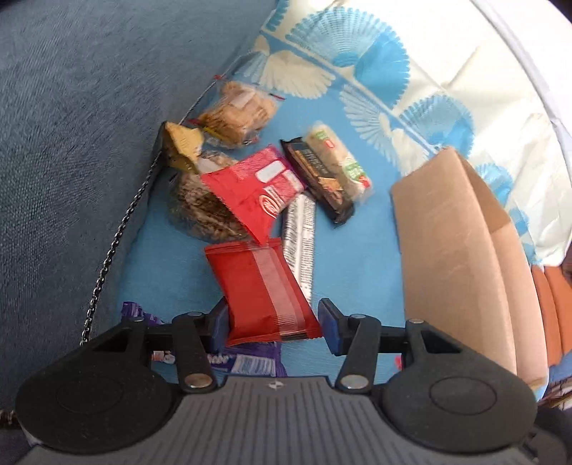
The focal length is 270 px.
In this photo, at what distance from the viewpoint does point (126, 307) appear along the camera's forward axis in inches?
5.91

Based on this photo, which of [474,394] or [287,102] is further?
[287,102]

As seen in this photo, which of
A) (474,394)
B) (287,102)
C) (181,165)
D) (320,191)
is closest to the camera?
(474,394)

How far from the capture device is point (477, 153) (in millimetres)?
562

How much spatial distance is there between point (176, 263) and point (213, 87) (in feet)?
0.665

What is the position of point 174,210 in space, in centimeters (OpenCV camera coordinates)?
(-8.0, -2.2, 19.4)

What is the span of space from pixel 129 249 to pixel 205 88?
16.3 cm

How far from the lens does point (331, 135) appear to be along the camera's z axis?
0.329 metres

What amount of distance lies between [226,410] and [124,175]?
0.371 ft

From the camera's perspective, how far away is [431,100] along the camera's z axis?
1.540 feet

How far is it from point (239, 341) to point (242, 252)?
5.3cm

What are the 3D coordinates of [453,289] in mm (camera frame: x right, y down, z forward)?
(191, 55, 239)

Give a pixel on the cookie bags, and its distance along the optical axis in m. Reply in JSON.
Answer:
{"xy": [236, 111], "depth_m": 0.234}

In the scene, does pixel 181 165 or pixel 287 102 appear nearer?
pixel 181 165

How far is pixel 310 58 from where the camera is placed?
16.45 inches

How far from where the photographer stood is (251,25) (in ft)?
0.814

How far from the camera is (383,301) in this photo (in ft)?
0.918

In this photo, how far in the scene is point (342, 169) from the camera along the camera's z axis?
0.315 meters
